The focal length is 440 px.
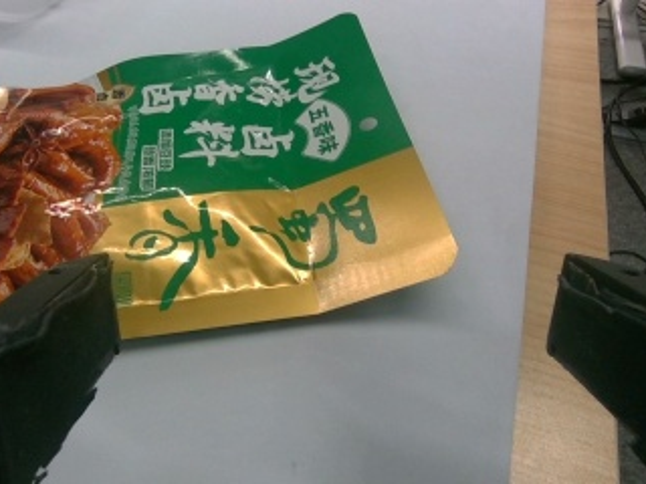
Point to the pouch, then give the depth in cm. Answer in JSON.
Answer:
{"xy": [170, 202], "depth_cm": 18.2}

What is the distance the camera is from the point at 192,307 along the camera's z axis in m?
0.163

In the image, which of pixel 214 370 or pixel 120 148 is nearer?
pixel 214 370

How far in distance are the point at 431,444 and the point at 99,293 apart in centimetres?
11.7

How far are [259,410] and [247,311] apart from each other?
3.5cm

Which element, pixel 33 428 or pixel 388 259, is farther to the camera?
pixel 388 259

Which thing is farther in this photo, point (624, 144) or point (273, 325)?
point (624, 144)

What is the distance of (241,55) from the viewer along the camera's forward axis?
24.1cm

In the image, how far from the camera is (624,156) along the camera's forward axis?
1.220 meters

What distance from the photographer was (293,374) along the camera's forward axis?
0.158 metres

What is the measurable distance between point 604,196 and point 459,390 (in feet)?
0.482

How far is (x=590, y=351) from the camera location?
80mm

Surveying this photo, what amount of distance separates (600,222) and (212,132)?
194 millimetres

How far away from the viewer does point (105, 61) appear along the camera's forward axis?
10.51 inches

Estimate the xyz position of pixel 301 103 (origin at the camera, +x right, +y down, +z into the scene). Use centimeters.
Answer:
(-1.1, -6.9, 21.9)

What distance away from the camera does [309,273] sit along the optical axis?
0.557ft

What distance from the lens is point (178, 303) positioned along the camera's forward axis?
163 mm

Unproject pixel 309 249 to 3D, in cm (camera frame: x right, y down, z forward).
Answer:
(-0.6, 0.3, 17.5)
